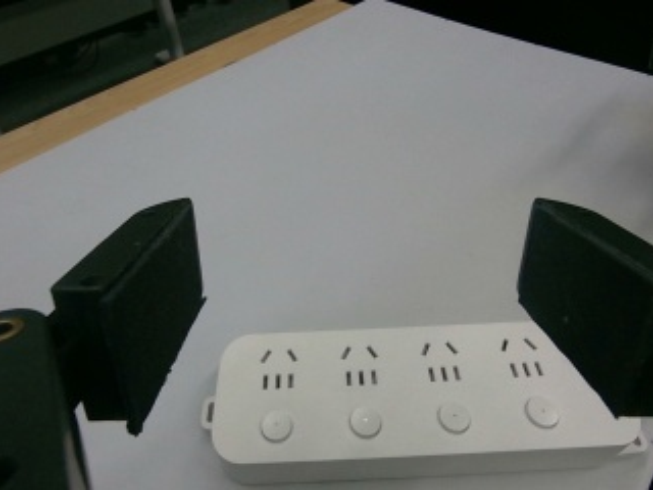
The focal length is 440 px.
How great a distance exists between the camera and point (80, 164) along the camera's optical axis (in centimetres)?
40.6

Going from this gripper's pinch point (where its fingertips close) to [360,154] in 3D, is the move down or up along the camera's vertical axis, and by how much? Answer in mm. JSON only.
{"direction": "up", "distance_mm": 78}

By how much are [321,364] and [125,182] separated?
259 millimetres

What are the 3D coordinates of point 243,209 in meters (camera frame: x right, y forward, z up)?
(-0.066, 0.358, 0.029)

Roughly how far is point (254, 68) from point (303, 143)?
16.8 cm

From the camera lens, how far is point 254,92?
1.586ft

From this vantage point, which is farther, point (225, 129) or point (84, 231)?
point (225, 129)

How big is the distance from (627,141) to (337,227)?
288 millimetres

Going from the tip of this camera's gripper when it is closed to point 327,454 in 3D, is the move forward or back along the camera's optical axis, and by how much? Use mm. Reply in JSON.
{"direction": "forward", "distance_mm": 94}

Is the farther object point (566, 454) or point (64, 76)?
point (64, 76)

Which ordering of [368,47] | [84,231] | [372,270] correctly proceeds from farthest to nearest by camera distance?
[368,47] → [84,231] → [372,270]

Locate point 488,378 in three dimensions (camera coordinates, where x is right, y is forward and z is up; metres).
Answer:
(0.082, 0.223, -0.068)

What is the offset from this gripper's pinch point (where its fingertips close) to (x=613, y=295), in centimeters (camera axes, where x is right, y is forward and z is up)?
(4.6, -2.9, -1.4)

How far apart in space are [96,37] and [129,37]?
0.137 m

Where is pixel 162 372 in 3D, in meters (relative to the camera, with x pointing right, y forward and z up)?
(-0.033, 0.089, -0.026)

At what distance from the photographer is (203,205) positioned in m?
0.362

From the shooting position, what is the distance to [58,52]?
1.826 metres

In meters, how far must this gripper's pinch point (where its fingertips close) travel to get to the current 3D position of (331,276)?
0.202

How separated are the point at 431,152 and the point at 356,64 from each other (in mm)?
185

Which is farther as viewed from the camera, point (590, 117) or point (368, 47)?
point (368, 47)

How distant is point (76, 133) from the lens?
451 mm

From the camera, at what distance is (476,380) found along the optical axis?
22.2cm

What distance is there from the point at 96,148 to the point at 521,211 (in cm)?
38.6

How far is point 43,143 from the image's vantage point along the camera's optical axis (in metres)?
0.441

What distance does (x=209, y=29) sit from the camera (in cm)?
211.1

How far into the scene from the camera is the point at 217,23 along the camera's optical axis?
2.158 meters

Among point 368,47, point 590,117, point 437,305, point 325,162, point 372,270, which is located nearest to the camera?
point 437,305
